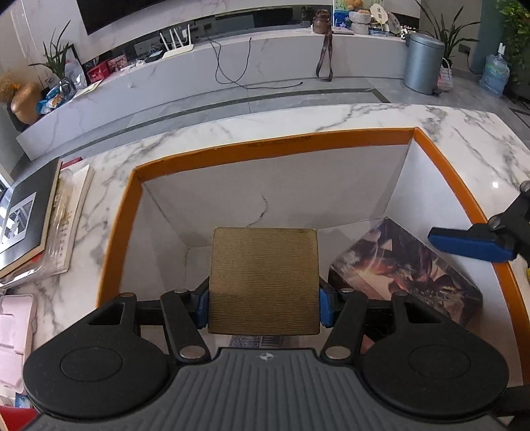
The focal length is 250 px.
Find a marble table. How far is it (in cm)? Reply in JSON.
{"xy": [331, 116], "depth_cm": 36.1}
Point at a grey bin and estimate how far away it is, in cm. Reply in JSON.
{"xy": [422, 63], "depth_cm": 105.9}
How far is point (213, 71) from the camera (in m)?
1.24
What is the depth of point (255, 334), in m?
0.11
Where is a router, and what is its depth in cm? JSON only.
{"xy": [178, 51], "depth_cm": 114.9}
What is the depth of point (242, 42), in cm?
111.9
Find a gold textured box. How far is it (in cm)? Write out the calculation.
Position in the image: (265, 278)
Opposite edges: (208, 283), (319, 285)
Size in pixels = sqrt((319 - 208)^2 + (285 - 283)^2) = 111 px
Real size ≈ 5.4 cm
Distance from the camera = focal length * real size / size in pixels = 250 * 5.4 / 111 = 12.2 cm
